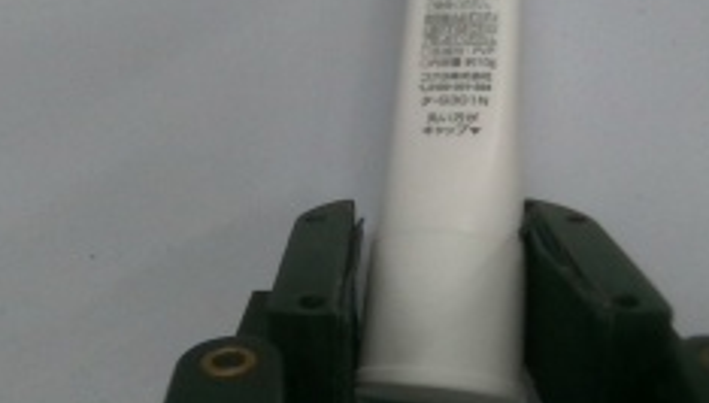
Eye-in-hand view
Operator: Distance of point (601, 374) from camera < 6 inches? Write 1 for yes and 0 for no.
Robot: 1
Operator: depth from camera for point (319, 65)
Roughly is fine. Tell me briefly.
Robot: About 5 inches.
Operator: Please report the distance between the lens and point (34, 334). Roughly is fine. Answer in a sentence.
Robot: I'd estimate 4 inches.
